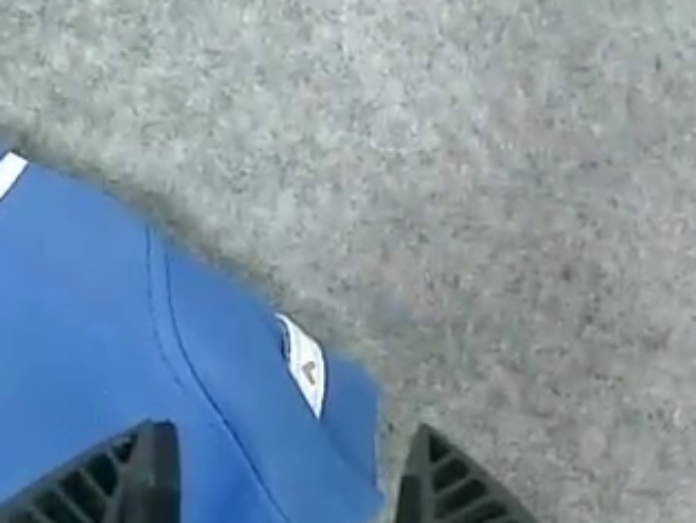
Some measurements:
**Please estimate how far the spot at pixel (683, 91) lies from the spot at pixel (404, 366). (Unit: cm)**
11 cm

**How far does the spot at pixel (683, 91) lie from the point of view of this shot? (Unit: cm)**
29 cm

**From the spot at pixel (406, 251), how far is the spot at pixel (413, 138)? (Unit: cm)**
3 cm

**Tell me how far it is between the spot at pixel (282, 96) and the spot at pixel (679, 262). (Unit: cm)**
12 cm

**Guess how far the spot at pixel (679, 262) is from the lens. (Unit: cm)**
28 cm

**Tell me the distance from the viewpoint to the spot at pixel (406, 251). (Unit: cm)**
26 cm

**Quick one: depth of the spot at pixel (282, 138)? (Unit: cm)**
25 cm

